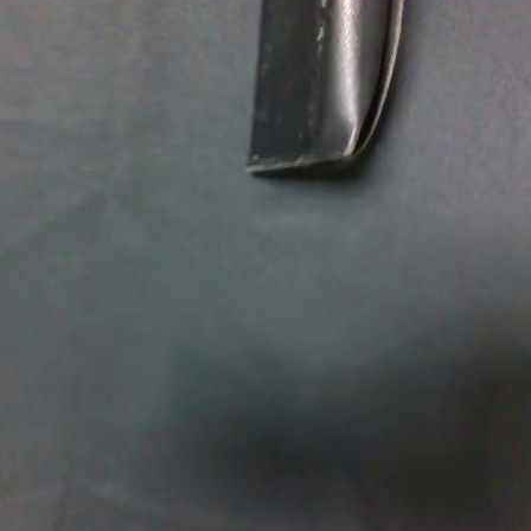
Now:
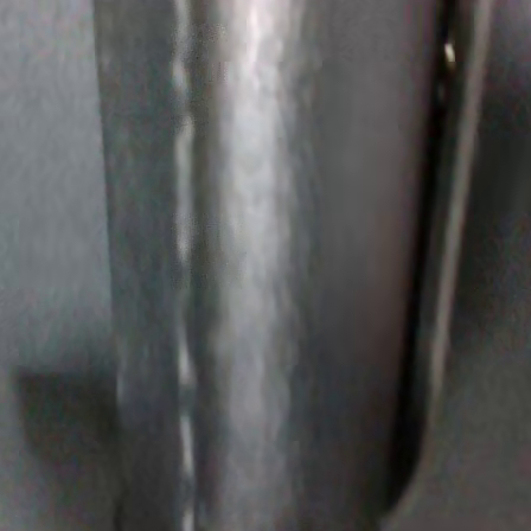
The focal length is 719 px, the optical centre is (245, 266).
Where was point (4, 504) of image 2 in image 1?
[187, 181]
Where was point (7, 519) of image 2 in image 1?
[188, 191]
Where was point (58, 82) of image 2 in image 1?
out of view
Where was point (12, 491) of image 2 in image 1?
[192, 173]
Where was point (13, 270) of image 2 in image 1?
[208, 51]
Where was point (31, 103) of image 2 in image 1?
out of view
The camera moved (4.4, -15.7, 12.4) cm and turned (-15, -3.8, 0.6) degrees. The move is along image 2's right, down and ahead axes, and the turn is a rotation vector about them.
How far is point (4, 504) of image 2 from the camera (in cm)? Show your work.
In image 1: (187, 181)
Lens distortion: small
Corrected for the turn = (187, 181) rotated by (15, 3.8, -0.6) degrees = (231, -20)
Disparity in y = -20 − 504 = -524 px
Pixels from centre = -20 − 266 = -286 px
Depth = (focal length × move down − pixels from centre × move ahead) / disparity = (719 × (-15.7) − (-286) × 12.4) / (-524) = (-11288.3 − (-3546.4)) / (-524) = -7741.9 / (-524) = 14.8 cm
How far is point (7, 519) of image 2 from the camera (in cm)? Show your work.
In image 1: (188, 191)
Lens distortion: small
Corrected for the turn = (188, 191) rotated by (15, 3.8, -0.6) degrees = (232, -8)
Disparity in y = -8 − 519 = -527 px
Pixels from centre = -8 − 266 = -274 px
Depth = (focal length × move down − pixels from centre × move ahead) / disparity = (719 × (-15.7) − (-274) × 12.4) / (-527) = (-11288.3 − (-3397.6)) / (-527) = -7890.7 / (-527) = 15.0 cm
